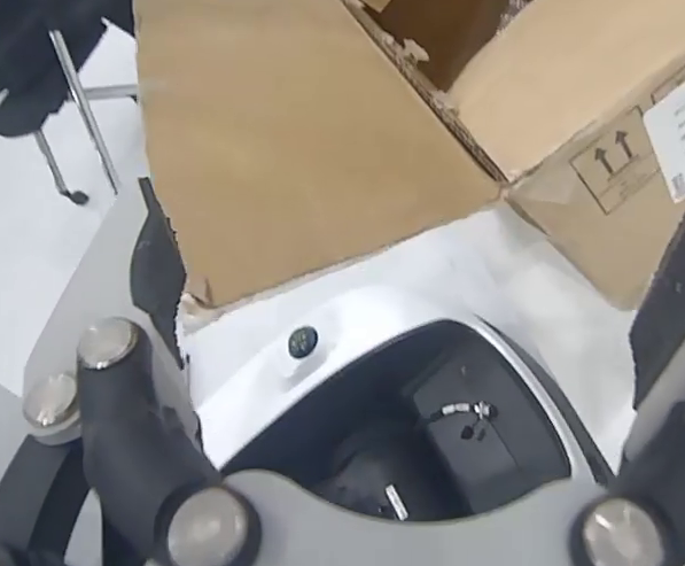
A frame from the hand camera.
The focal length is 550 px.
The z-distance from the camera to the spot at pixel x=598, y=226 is 227mm.
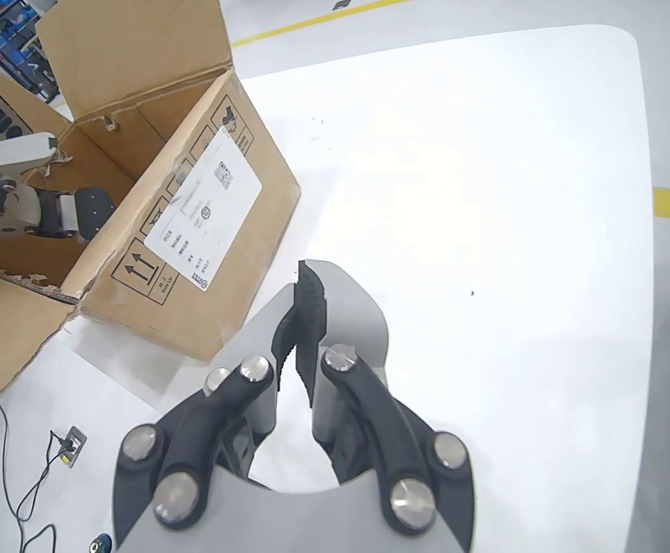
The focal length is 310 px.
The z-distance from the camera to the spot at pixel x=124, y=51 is 290mm.
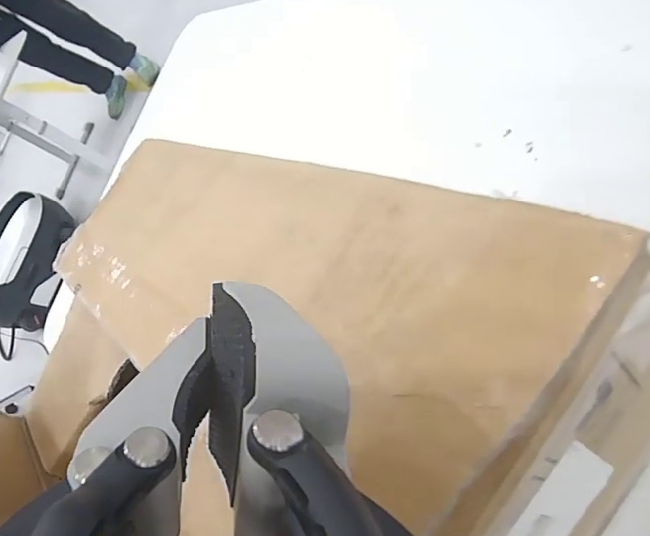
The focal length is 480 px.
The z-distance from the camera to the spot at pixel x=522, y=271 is 132mm.
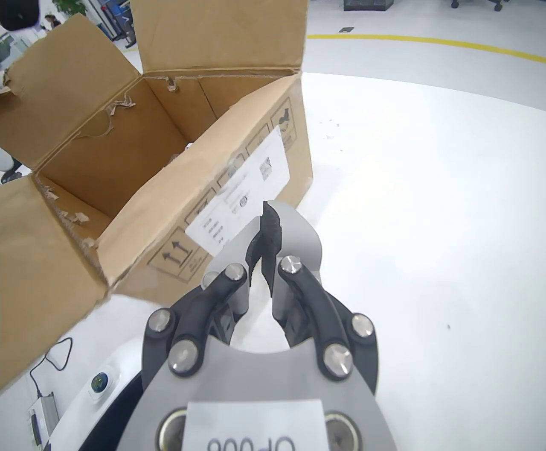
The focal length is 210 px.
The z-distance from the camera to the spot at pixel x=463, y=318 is 187mm.
